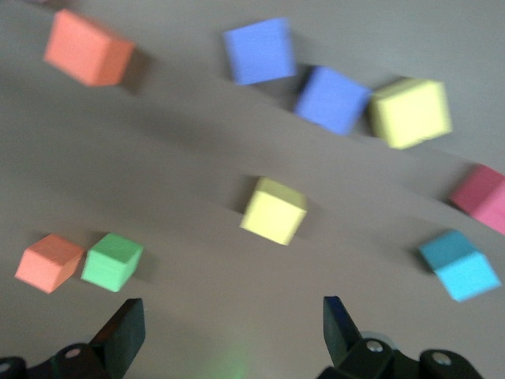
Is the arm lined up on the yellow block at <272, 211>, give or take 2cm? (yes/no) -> no
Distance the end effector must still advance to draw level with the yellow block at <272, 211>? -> around 23.8cm
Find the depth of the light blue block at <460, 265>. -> around 39.6cm
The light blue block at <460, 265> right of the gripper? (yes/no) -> yes
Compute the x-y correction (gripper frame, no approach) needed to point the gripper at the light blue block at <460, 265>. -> right 28.3cm / down 6.5cm
